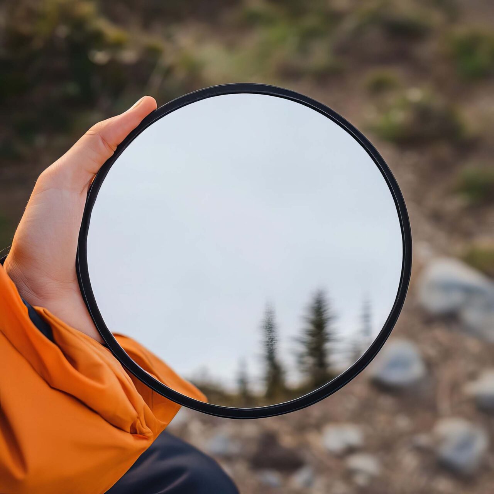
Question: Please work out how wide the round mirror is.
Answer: around 0.204 m

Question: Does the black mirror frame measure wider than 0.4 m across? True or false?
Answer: false

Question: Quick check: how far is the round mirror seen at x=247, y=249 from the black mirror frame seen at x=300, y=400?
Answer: around 0.104 m

